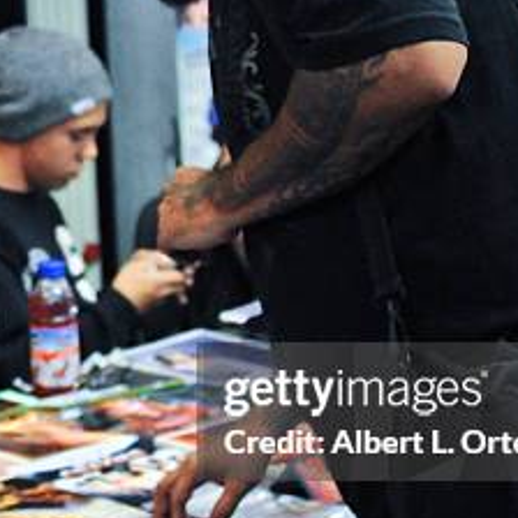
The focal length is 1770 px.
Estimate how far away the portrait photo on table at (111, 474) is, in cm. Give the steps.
Edge pixels: (57, 488), (187, 447)
Real size: about 18.4 cm
Apparent size = sqrt((187 - 57)^2 + (488 - 447)^2) = 136 px
Depth = focal length * real size / apparent size = 1770 * 18.4 / 136 = 239.5 cm
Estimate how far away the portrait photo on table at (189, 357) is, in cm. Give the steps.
Edge pixels: (113, 357), (269, 347)
Real size: about 25.9 cm
Apparent size = sqrt((269 - 113)^2 + (357 - 347)^2) = 156 px
Depth = focal length * real size / apparent size = 1770 * 25.9 / 156 = 293.9 cm
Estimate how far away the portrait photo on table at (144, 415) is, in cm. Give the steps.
Edge pixels: (77, 418), (197, 418)
Real size: about 18.1 cm
Apparent size = 197 - 77 = 120 px
Depth = focal length * real size / apparent size = 1770 * 18.1 / 120 = 267.0 cm
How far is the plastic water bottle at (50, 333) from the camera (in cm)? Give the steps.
Edge pixels: (49, 256), (54, 393)
Real size: about 21.7 cm
Apparent size = sqrt((54 - 49)^2 + (393 - 256)^2) = 137 px
Depth = focal length * real size / apparent size = 1770 * 21.7 / 137 = 280.4 cm
